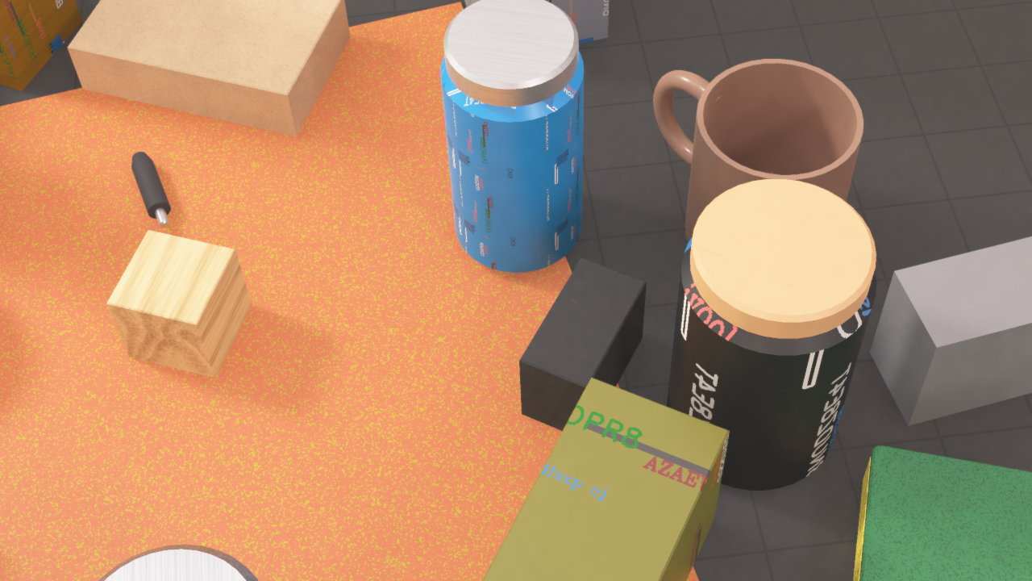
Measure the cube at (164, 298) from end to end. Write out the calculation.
Real span ~ 6.5 cm
Edges: (116, 287), (243, 318)
Span in pixels = sqrt((243 - 116)**2 + (318 - 287)**2) = 131 px
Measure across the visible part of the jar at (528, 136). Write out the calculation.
Real span ~ 6.3 cm
Edges: (447, 136), (582, 136)
Span in pixels = 582 - 447 = 135 px
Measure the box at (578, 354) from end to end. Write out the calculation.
Real span ~ 7.9 cm
Edges: (539, 420), (626, 275)
Span in pixels = sqrt((626 - 539)**2 + (420 - 275)**2) = 169 px
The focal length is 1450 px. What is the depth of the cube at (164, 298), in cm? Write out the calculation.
Depth = focal length * real span / span in pixels = 1450 * 6.5 / 131 = 71.9 cm
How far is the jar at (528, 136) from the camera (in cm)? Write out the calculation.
Depth = focal length * real span / span in pixels = 1450 * 6.3 / 135 = 67.7 cm
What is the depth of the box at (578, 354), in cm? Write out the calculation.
Depth = focal length * real span / span in pixels = 1450 * 7.9 / 169 = 67.8 cm
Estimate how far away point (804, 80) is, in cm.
71.3
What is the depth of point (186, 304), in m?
0.677
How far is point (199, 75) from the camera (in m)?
0.784
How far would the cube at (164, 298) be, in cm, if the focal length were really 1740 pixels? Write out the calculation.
Depth = focal length * real span / span in pixels = 1740 * 6.5 / 131 = 86.3 cm
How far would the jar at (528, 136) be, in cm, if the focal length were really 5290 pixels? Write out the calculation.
Depth = focal length * real span / span in pixels = 5290 * 6.3 / 135 = 246.9 cm
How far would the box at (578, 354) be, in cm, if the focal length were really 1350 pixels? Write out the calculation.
Depth = focal length * real span / span in pixels = 1350 * 7.9 / 169 = 63.1 cm
